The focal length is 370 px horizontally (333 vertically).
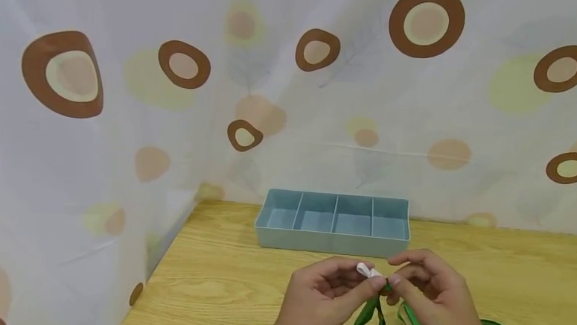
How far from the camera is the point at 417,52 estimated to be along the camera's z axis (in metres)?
0.525

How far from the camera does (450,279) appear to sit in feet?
1.202

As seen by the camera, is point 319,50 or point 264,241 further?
point 264,241

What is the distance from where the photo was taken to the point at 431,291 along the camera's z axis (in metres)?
0.408

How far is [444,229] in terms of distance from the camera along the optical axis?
27.93 inches

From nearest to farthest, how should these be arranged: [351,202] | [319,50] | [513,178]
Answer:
[319,50] → [513,178] → [351,202]

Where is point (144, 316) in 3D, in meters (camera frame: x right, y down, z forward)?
(-0.237, 0.283, 0.634)

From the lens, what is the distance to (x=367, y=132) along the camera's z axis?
63.7 cm

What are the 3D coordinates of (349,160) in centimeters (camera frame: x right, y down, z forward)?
(11.4, -0.4, 68.6)

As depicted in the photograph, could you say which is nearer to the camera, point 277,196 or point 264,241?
point 264,241

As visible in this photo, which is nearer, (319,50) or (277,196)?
(319,50)

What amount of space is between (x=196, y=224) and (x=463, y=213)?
21.72 inches

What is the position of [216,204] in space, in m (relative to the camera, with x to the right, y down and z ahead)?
(-0.158, 0.105, 0.846)

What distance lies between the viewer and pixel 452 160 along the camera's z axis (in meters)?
0.626

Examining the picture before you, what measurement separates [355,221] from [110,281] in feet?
1.453

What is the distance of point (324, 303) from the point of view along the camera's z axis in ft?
1.271

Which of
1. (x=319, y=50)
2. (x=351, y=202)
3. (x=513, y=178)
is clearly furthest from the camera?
(x=351, y=202)

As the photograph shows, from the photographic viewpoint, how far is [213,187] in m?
0.801

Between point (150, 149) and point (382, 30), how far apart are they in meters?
0.416

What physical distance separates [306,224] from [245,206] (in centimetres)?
15.5

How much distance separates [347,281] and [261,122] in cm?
36.3

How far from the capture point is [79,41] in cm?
44.4

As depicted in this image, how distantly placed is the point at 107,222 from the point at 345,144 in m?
0.391
